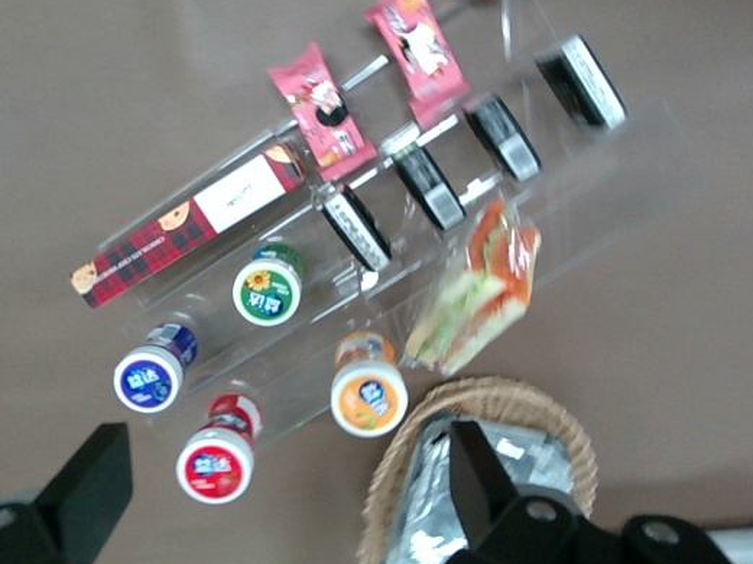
Of the long red plaid biscuit box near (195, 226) and the small round cups, which is nearer to your fingertips?
small round cups
how far left or right do the fingers have to go to be in line with the sandwich
(in centimetres) Just the number. Positive means right.
10.7
How far forward of the tool tip is the sandwich, along the tool axis (centimetres)? Just the number.
21.4
